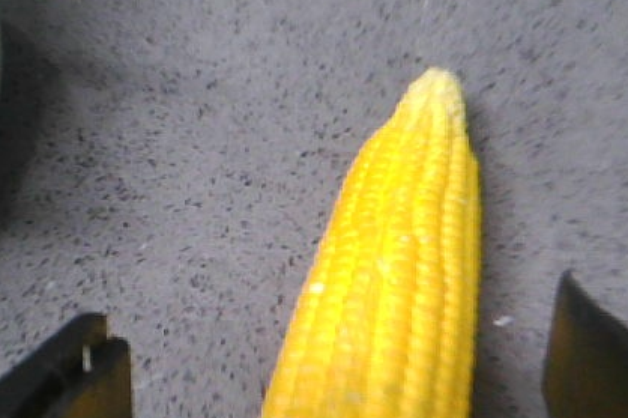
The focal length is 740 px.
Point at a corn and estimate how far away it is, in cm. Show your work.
Location: (374, 343)
Opposite edges: (298, 298), (479, 316)
Span in the image = sqrt((479 - 298)^2 + (316 - 298)^2) = 182 px
True span ≈ 4.8 cm
Distance = focal length * true span / span in the image = 740 * 4.8 / 182 = 19.5 cm
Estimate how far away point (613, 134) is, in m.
0.251
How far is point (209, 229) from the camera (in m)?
0.253
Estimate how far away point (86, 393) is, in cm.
9.9
